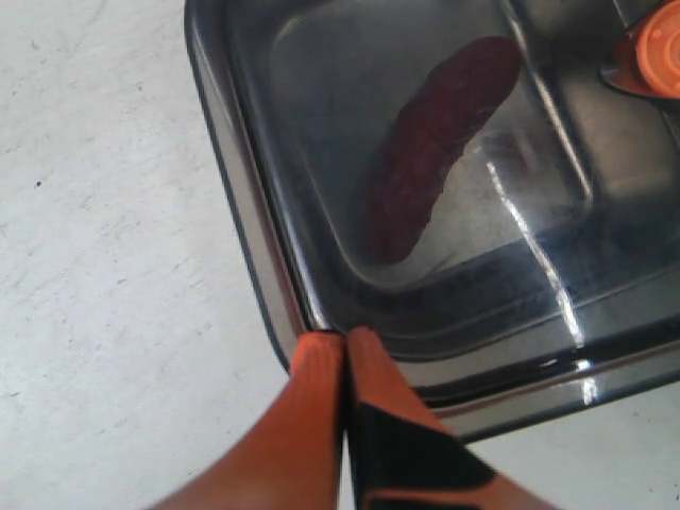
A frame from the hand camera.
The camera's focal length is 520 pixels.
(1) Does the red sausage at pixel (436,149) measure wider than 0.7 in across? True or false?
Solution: true
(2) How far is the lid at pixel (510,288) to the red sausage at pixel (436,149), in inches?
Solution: Roughly 2.4 in.
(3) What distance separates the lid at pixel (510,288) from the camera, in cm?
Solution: The camera is 20.4 cm from the lid at pixel (510,288).
